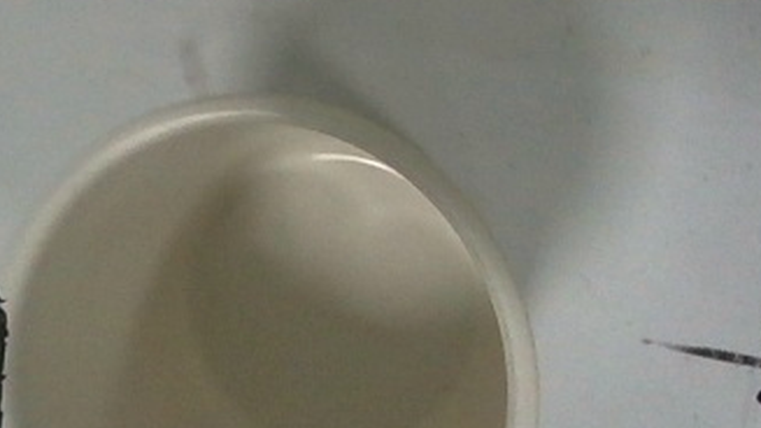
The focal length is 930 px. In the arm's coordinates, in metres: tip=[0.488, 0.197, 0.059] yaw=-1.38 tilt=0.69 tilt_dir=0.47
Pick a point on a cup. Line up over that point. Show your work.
Cup: pixel (271, 380)
Where the gripper would land: (422, 251)
Gap right in the image: about -0.038 m
Gap up in the image: about -0.032 m
Image right, in the arm's axes = (cos(yaw), sin(yaw)) = (cos(-1.38), sin(-1.38)) = (0.190, -0.982)
Image up, in the arm's axes = (-sin(yaw), cos(yaw)) = (0.982, 0.190)
Move = gap right * image right + gap up * image up = -0.038 * (0.190, -0.982) + (-0.032) * (0.982, 0.190) = (-0.039, 0.031) m
New position = tip + move = (0.488, 0.197) + (-0.039, 0.031) = (0.449, 0.228) m
Length of the move = sqrt((-0.039)^2 + 0.031^2) = 0.050 m
Lined up before moving (within 0.02 m)? 0.050 >= 0.02, so no
